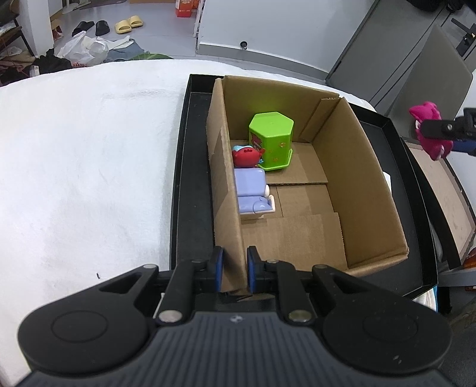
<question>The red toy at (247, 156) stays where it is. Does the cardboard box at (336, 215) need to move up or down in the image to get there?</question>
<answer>Up</answer>
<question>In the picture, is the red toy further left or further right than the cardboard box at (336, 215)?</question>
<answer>Left</answer>
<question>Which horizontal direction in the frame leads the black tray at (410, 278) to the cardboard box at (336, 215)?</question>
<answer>Left</answer>
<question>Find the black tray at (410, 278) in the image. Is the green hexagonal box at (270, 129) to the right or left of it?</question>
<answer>Left</answer>
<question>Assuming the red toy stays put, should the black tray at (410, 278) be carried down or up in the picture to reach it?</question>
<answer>Up</answer>
